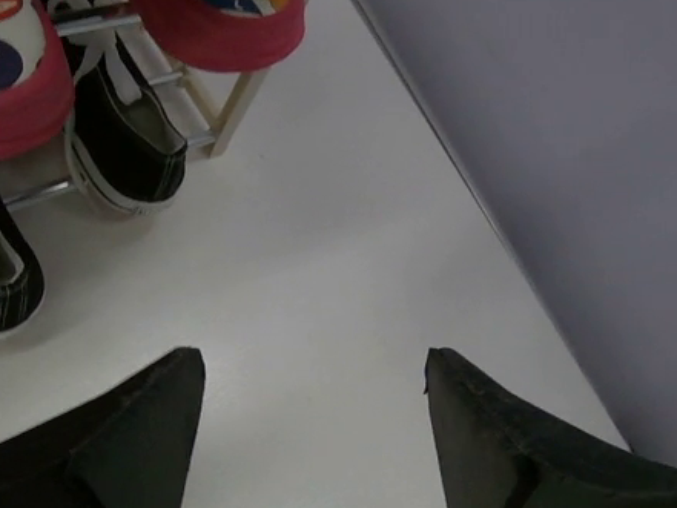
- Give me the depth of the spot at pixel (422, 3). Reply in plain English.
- Looking through the camera, the spot at pixel (422, 3) is about 66.6 cm away.
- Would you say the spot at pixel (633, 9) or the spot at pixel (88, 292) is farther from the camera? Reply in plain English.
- Out of the spot at pixel (633, 9) and the spot at pixel (88, 292), the one further from the camera is the spot at pixel (633, 9).
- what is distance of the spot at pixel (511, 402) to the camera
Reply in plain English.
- The spot at pixel (511, 402) sits 10.3 cm from the camera.
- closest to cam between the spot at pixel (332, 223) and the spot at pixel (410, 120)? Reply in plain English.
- Out of the spot at pixel (332, 223) and the spot at pixel (410, 120), closest to the camera is the spot at pixel (332, 223).
